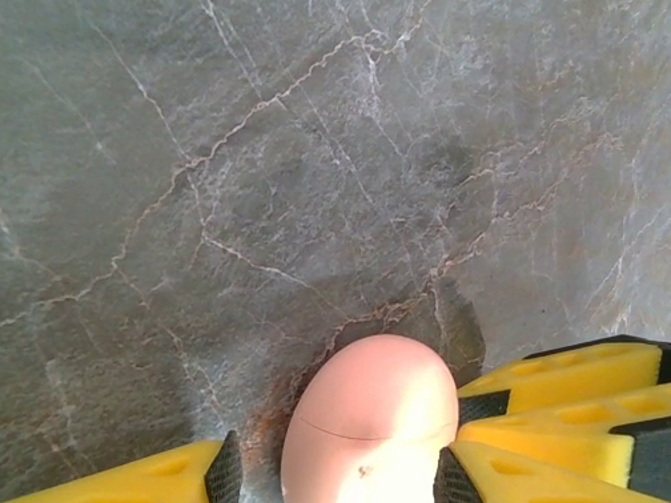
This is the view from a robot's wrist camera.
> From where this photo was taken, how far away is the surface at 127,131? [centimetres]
Estimated at 8.3 cm.
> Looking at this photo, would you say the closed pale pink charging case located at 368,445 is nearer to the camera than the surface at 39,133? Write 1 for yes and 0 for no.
0
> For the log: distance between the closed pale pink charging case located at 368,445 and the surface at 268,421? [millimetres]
Somewhere around 22 mm.
